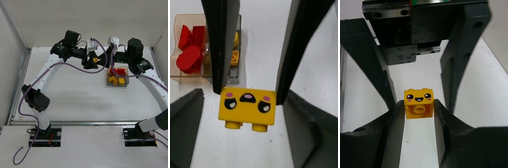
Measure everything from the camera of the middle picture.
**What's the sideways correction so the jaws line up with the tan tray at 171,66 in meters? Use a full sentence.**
The side offset from the fingertips to the tan tray at 171,66 works out to 0.170 m to the left.

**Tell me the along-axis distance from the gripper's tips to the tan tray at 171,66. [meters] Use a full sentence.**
The remaining forward travel before the fingers are even with the tan tray at 171,66 is 0.209 m.

